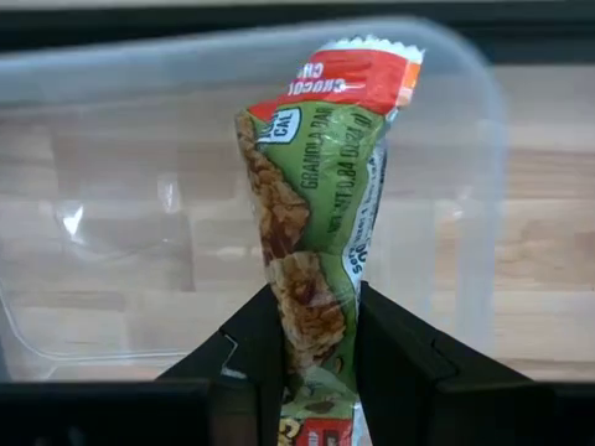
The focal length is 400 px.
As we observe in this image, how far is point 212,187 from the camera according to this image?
6.76 inches

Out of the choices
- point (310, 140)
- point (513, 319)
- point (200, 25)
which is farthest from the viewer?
point (513, 319)

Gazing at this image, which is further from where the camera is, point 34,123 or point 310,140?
point 34,123

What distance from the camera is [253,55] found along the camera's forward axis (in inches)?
5.93

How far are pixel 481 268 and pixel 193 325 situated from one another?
0.449ft

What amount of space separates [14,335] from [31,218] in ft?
0.212

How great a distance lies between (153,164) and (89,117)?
0.032 m

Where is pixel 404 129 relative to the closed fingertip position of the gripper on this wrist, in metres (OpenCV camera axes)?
(0.038, -0.058, 0.056)

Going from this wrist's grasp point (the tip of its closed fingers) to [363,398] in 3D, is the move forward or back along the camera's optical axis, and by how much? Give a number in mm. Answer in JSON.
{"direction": "back", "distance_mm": 26}

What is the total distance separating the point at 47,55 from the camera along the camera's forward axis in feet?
0.477

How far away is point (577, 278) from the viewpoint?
0.187 meters

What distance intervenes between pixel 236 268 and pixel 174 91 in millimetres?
80

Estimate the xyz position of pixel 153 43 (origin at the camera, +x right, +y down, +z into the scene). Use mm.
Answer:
(-53, -66, 145)

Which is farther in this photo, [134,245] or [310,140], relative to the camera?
[134,245]

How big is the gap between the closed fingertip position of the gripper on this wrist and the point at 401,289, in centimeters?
8.9

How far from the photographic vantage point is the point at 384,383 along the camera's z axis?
0.071 meters

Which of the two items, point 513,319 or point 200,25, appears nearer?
point 200,25

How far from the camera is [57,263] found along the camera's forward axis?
0.599 feet

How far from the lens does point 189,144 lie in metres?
0.166

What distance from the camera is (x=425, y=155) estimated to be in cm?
16.9

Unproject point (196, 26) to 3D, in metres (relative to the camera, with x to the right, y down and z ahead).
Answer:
(-0.036, -0.070, 0.141)

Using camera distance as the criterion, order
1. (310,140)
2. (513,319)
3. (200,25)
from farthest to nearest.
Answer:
1. (513,319)
2. (200,25)
3. (310,140)

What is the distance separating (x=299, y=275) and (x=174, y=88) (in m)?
0.114

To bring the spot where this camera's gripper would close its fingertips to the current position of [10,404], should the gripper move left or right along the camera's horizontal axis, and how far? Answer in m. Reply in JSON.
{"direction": "left", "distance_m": 0.030}

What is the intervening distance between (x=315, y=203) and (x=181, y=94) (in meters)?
0.109

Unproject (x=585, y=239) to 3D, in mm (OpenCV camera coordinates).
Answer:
(127, 7, 181)

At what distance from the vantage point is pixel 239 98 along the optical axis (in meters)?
0.160
